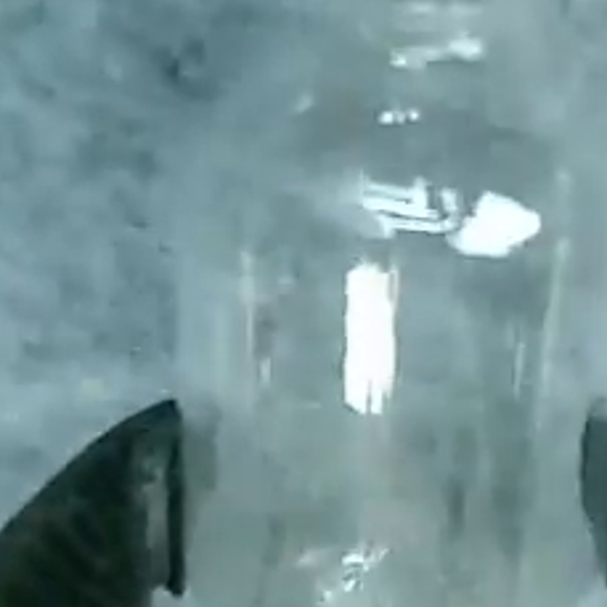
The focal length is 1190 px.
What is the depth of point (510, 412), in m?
0.124
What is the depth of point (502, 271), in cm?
11.8
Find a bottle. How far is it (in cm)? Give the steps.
Position in the image: (385, 237)
Edges: (178, 339), (568, 336)
Size in pixels = sqrt((568 - 178)^2 + (339 - 336)^2) = 390 px
True size ≈ 4.1 cm
Distance = focal length * true size / size in pixels = 1190 * 4.1 / 390 = 12.5 cm
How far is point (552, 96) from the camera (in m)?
0.113
